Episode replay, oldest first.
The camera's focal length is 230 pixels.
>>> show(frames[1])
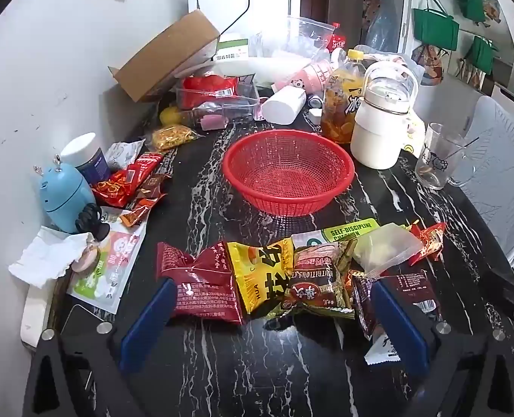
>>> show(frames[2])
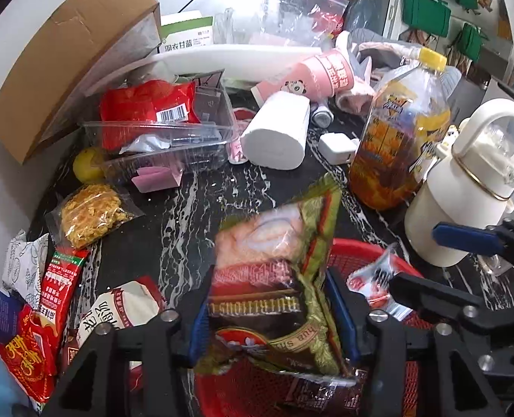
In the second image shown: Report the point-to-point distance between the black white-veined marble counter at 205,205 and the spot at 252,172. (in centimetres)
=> About 7.8 centimeters.
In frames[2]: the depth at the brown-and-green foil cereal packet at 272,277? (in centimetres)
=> About 7.9 centimeters.
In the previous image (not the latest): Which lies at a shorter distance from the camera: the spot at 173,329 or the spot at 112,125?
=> The spot at 173,329.
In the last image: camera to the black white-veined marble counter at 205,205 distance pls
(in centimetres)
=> About 26.2 centimeters.
